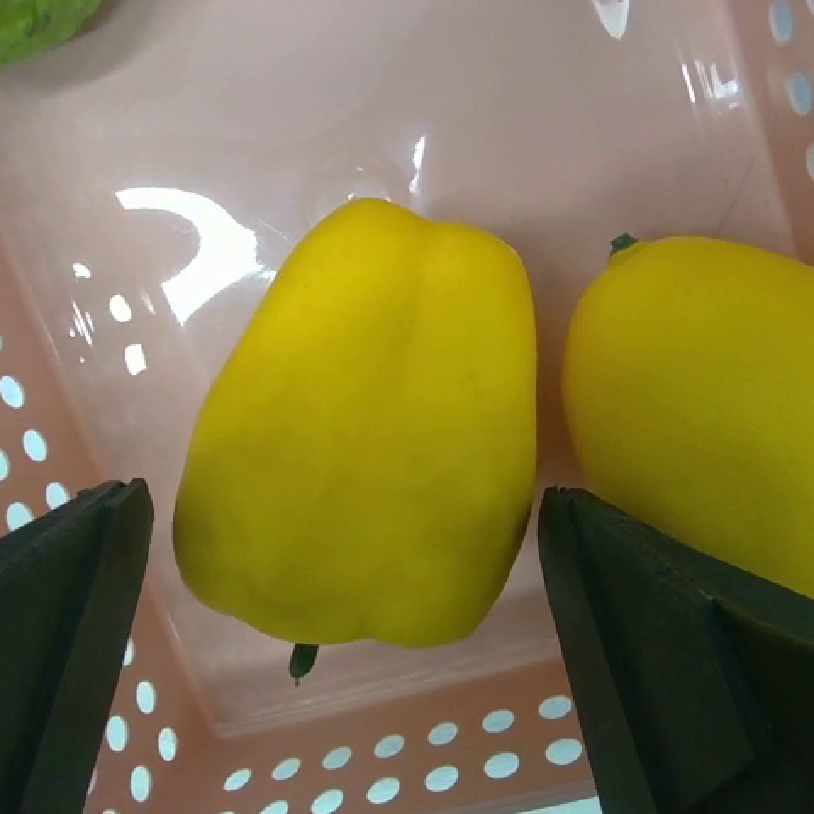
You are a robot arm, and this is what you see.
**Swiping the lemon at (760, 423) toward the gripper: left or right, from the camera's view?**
left

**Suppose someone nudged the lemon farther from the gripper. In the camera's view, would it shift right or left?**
right

